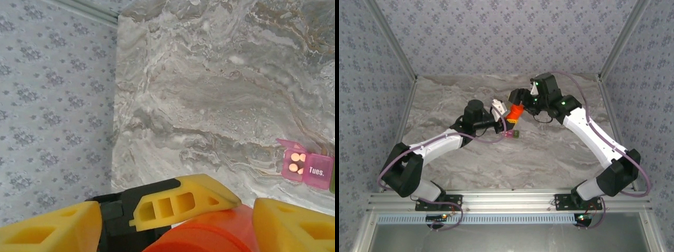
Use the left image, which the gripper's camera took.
How much farther into the scene does the marble table at (220, 89) lie than the containers at (320, 171)?
(A) 31.0 cm
(B) 14.7 cm
B
The spot at (24, 119) and the spot at (191, 136): which of them is farther from the lens?
(A) the spot at (191, 136)
(B) the spot at (24, 119)
B
Could you estimate how much farther the spot at (98, 45) is from the camera than the spot at (150, 96)?
(A) 18.3 cm
(B) 26.0 cm
A
Which is closer to the camera if you compare the spot at (272, 174) and the spot at (18, 209)?
(A) the spot at (18, 209)
(B) the spot at (272, 174)
B
